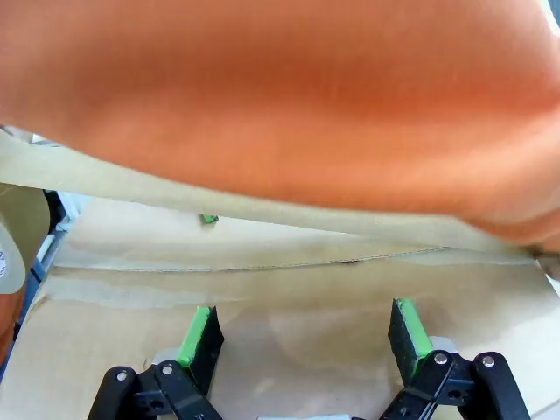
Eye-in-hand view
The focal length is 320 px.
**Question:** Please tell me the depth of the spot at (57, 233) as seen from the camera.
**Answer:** Depth: 64.9 inches.

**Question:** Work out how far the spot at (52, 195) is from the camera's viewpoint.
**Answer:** The depth is 63.1 inches.

